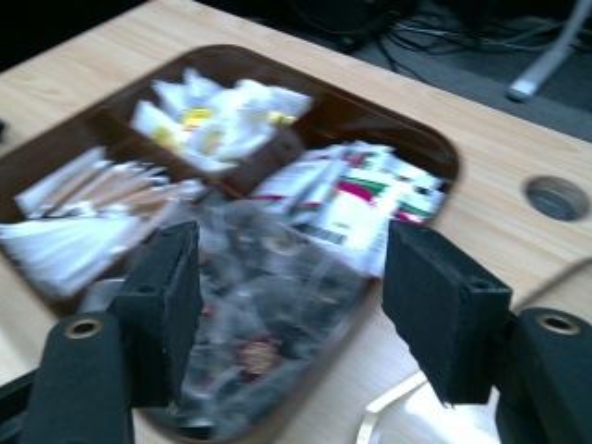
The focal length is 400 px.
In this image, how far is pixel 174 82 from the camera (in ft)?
1.14

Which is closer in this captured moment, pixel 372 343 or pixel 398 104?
pixel 372 343

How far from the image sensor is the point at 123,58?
45.7 cm

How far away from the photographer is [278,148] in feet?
1.03

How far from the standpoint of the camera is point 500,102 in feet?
4.91

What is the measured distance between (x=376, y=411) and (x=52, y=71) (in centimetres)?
47.8

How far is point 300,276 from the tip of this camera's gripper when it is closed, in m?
0.11

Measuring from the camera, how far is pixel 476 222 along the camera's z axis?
0.32 meters

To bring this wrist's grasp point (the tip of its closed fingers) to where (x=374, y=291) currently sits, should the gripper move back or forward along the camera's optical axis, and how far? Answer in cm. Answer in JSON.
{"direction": "forward", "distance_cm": 10.4}

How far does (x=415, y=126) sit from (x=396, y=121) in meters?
0.01

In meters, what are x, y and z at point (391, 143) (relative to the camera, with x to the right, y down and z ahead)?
(0.072, -0.060, 0.315)

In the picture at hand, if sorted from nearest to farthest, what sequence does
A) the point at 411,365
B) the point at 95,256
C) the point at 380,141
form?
the point at 95,256
the point at 411,365
the point at 380,141

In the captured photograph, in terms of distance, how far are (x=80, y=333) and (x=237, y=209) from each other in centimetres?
18.5

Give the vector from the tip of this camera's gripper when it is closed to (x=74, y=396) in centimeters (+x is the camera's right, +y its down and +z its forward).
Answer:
(-2.7, 1.6, -6.3)

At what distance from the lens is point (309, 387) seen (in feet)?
0.73

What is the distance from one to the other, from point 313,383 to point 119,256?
0.13 meters

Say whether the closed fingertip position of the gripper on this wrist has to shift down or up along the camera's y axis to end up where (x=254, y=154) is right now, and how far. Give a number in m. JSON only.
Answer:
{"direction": "up", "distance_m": 0.055}

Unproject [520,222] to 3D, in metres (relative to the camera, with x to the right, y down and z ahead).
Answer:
(0.170, 0.001, 0.323)

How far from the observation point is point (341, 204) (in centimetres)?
27.1

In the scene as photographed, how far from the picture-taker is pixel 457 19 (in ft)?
5.95

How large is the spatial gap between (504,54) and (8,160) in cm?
187.5

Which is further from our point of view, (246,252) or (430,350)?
(246,252)

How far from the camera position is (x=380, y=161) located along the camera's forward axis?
290 mm

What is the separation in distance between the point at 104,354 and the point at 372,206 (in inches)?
8.67

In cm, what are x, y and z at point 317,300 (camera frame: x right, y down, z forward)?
(1.1, 4.3, 22.0)

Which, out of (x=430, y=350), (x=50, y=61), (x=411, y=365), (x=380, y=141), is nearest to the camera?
(x=430, y=350)

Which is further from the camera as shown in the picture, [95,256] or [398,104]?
[398,104]
